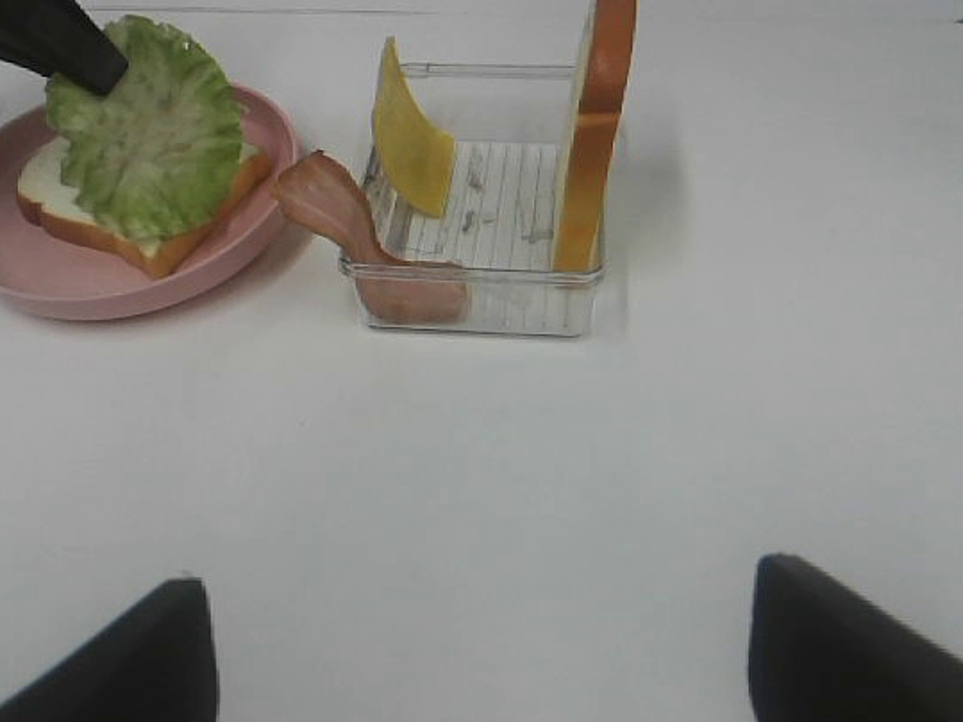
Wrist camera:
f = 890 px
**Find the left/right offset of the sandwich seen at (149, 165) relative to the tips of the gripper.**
left 16.8 cm

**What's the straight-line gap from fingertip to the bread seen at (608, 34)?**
34.5 cm

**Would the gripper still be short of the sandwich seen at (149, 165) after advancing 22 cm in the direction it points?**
yes

